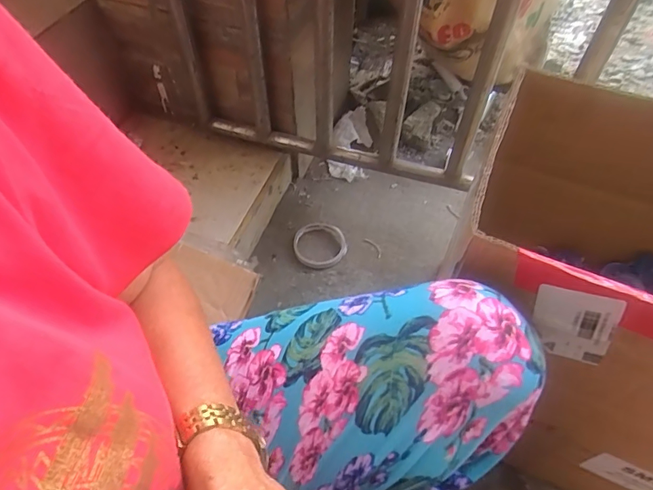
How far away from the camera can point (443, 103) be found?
35.67 inches

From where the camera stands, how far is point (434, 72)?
982mm

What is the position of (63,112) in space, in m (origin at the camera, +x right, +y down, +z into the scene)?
(-0.105, -0.053, 0.181)

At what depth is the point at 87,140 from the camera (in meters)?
0.194

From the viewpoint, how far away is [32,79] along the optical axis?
0.168 meters

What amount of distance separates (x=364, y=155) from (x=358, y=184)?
5.14 inches

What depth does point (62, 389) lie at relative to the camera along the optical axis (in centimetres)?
15.7

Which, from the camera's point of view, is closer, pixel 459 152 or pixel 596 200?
pixel 596 200

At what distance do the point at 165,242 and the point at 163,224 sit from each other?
13 millimetres

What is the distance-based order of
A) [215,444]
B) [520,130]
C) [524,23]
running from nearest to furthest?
1. [215,444]
2. [520,130]
3. [524,23]

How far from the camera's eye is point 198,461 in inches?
8.02

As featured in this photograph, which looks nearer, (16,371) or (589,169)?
(16,371)

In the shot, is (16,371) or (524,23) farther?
(524,23)

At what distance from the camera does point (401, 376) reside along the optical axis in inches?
11.03

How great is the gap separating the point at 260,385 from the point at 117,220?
6.00 inches

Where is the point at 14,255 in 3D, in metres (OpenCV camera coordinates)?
(-0.106, 0.004, 0.154)

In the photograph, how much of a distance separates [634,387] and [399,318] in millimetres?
193

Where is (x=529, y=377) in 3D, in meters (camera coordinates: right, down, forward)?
(0.122, 0.079, 0.274)

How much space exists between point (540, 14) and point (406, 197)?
1.232 ft

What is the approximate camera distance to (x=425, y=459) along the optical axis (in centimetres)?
28.0

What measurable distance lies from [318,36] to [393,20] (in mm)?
590

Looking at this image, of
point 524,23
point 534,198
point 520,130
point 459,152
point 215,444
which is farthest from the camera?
point 524,23

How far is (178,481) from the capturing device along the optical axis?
20.3cm
